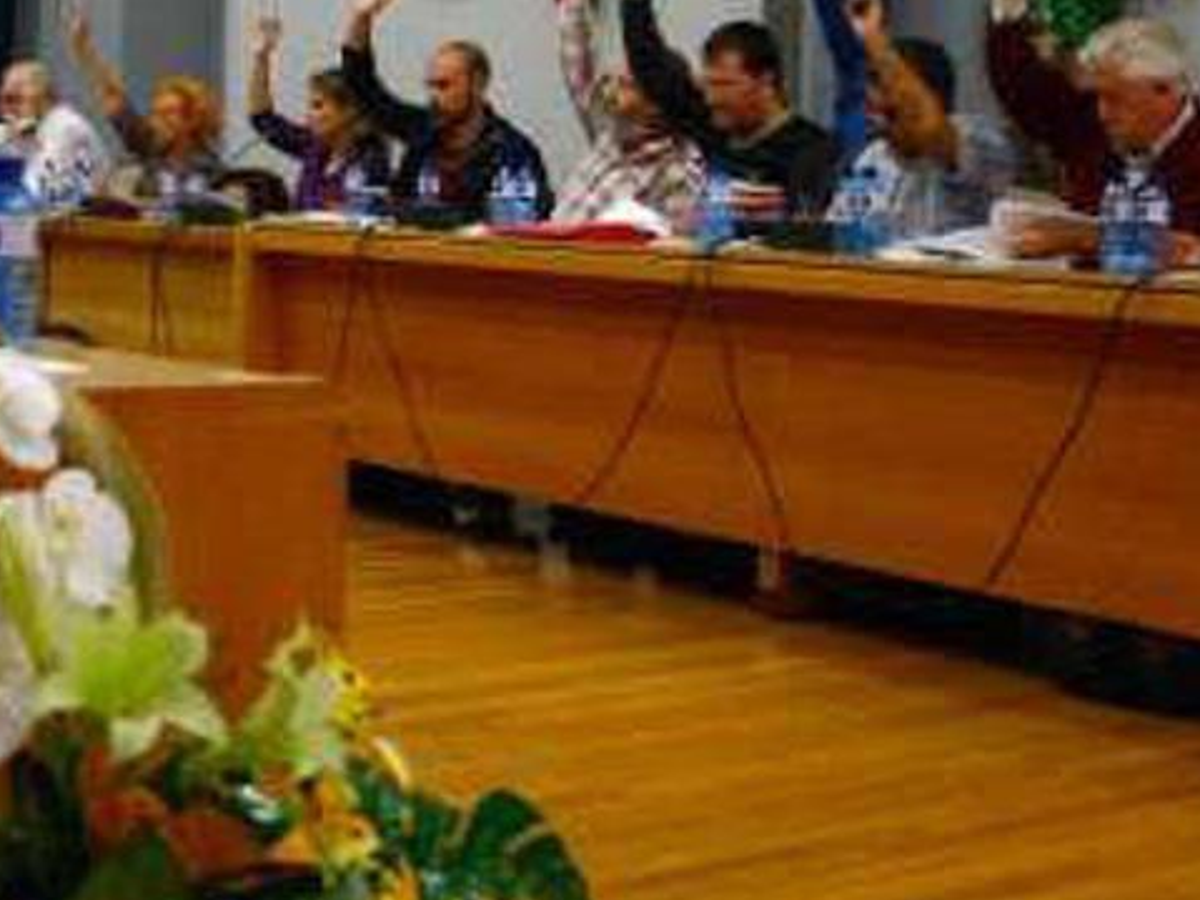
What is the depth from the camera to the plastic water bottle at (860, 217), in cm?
436.1
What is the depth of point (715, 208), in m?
4.375
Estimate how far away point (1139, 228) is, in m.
3.529
